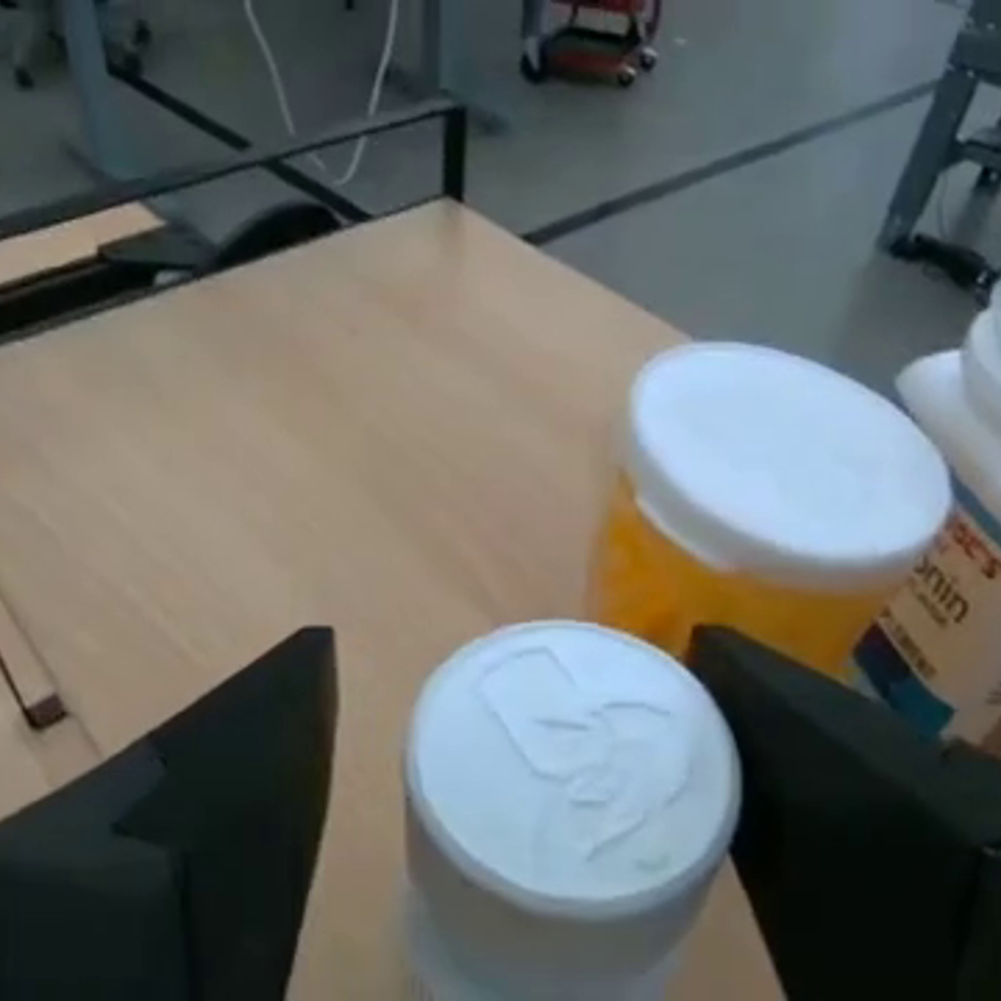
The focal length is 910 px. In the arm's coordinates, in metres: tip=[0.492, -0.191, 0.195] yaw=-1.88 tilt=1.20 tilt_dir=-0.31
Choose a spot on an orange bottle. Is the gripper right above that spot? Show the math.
Orange bottle: at (774, 529)
Spot straight below the gripper: (488, 883)
Error right in the image ≈ 0.034 m
Error up in the image ≈ 0.014 m
Image right, in the arm's axes = (cos(yaw), sin(yaw)) = (cos(-1.88), sin(-1.88)) = (-0.304, -0.953)
Image up, in the arm's axes = (-sin(yaw), cos(yaw)) = (0.953, -0.304)
Move = error right × image right + error up × image up = 0.034 × (-0.304, -0.953) + 0.014 × (0.953, -0.304) = (0.003, -0.037) m
Target = tip + move = (0.492, -0.191) + (0.003, -0.037) = (0.495, -0.228) m
Distance to move = √(0.003² + (-0.037)²) = 0.037 m
Lined up (within 0.02 m)? 0.037 ≥ 0.02, so no
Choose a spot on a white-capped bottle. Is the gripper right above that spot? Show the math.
White-capped bottle: at (568, 757)
Spot straight below the gripper: (488, 883)
Error right in the image ≈ 0.004 m
Error up in the image ≈ -0.021 m, ignoring height (the point only appears above the landing spot because of the viewpoint)
Image right, in the arm's axes = (cos(yaw), sin(yaw)) = (cos(-1.88), sin(-1.88)) = (-0.304, -0.953)
Image up, in the arm's axes = (-sin(yaw), cos(yaw)) = (0.953, -0.304)
Move = error right × image right + error up × image up = 0.004 × (-0.304, -0.953) + (-0.021) × (0.953, -0.304) = (-0.021, 0.003) m
Target = tip + move = (0.492, -0.191) + (-0.021, 0.003) = (0.471, -0.188) m
Distance to move = √((-0.021)² + 0.003²) = 0.021 m
Lined up (within 0.02 m)? 0.021 ≥ 0.02, so no
